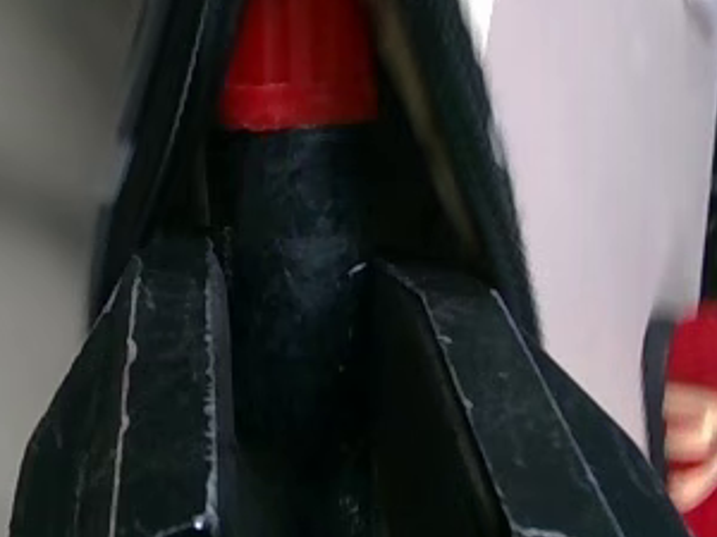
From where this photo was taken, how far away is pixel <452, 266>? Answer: 9.2 cm, roughly.
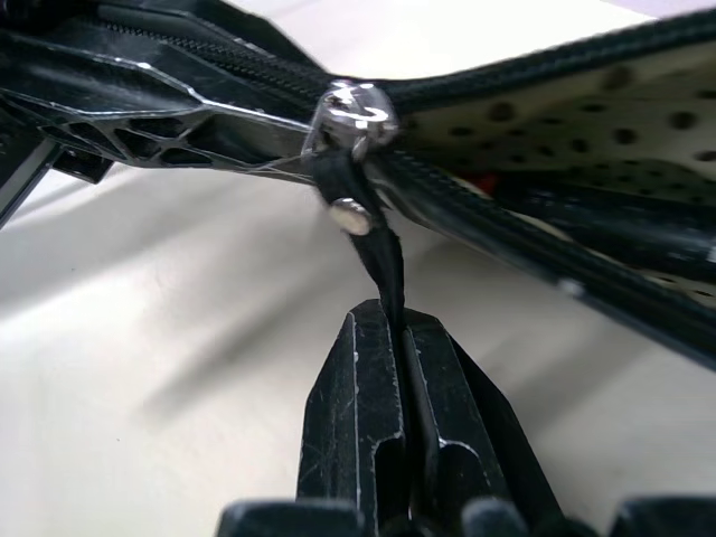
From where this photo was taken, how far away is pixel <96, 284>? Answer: 17.6 cm, roughly.
